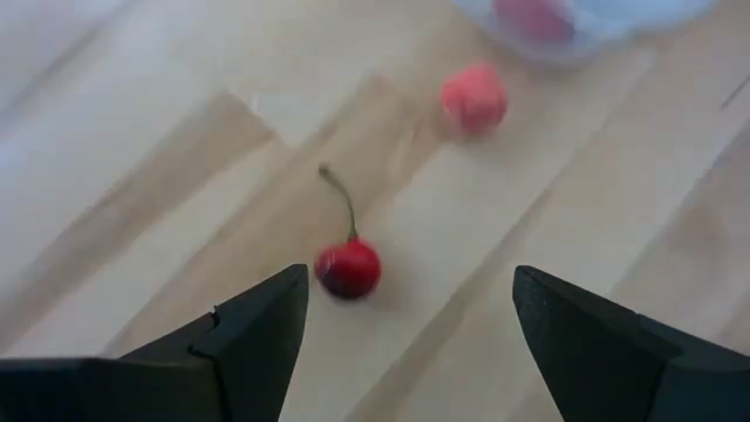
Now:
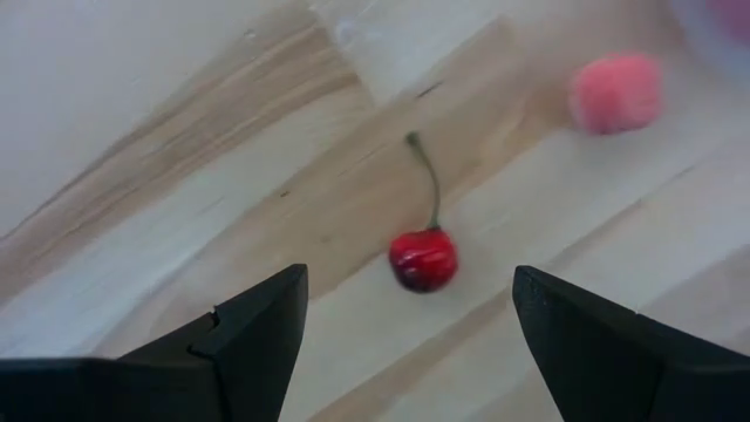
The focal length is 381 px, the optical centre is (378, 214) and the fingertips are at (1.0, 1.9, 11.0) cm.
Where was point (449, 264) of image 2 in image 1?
[373, 268]
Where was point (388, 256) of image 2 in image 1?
[314, 270]
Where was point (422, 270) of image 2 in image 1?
[348, 276]
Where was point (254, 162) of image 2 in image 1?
[196, 212]
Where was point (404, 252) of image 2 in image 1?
[329, 262]
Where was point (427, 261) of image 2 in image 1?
[351, 268]
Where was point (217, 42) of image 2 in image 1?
[163, 127]
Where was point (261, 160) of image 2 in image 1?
[202, 209]
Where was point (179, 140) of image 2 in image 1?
[135, 203]
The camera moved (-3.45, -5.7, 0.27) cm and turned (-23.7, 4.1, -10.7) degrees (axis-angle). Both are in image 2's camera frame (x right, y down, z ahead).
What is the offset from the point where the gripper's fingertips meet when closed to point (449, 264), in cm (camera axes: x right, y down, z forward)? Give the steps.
Same point in image 1: (373, 268)
Lens distortion: small
Corrected for the turn = (373, 268) rotated by (23.7, -4.1, 10.7) degrees = (350, 104)
Shift in y = 104 - 264 = -160 px
Pixels from centre = 104 - 214 = -110 px
Depth = (focal length * move down - pixels from centre * move ahead) / shift = (381 * (-5.7) - (-110) * 0.27) / (-160) = (-2171.7 - (-29.7)) / (-160) = -2142 / (-160) = 13.4 cm
Right of the camera = (x - centre x) * depth / focal length = (449 - 378) * 13.4 / 381 = 2.5 cm
Down from the camera = (y - centre y) * depth / focal length = (264 - 214) * 13.4 / 381 = 1.8 cm
Offset = (right, down, depth) - fingertips = (2.5, 1.8, 13.4) - (1.0, 1.9, 11.0) = (1.5, -0.1, 2.4) cm
Is that point where the fingertips would close? no
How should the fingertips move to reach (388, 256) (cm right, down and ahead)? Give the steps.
Same point in image 1: (314, 270)
Lens distortion: small
Corrected for the turn = (314, 270) rotated by (23.7, -4.1, 10.7) degrees = (288, 93)
Shift in y = 93 - 256 = -163 px
Pixels from centre = 93 - 214 = -121 px
Depth = (focal length * move down - pixels from centre * move ahead) / shift = (381 * (-5.7) - (-121) * 0.27) / (-163) = (-2171.7 - (-32.67)) / (-163) = -2139.03 / (-163) = 13.1 cm
Right of the camera = (x - centre x) * depth / focal length = (388 - 378) * 13.1 / 381 = 0.3 cm
Down from the camera = (y - centre y) * depth / focal length = (256 - 214) * 13.1 / 381 = 1.4 cm
Offset = (right, down, depth) - fingertips = (0.3, 1.4, 13.1) - (1.0, 1.9, 11.0) = (-0.7, -0.5, 2.1) cm
Is that point where the fingertips would close? no
